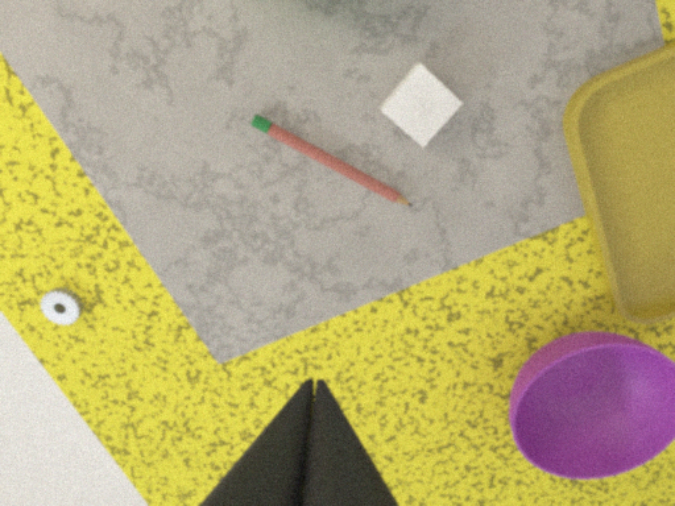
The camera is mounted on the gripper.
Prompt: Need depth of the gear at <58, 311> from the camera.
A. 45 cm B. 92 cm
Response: A

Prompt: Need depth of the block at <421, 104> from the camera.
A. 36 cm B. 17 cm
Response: A

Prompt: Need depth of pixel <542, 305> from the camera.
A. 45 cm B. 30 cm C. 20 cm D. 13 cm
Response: A

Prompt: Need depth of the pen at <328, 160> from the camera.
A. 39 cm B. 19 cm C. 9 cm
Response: A

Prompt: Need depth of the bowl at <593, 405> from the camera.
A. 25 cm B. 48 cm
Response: B

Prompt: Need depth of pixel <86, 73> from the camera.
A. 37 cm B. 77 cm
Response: A

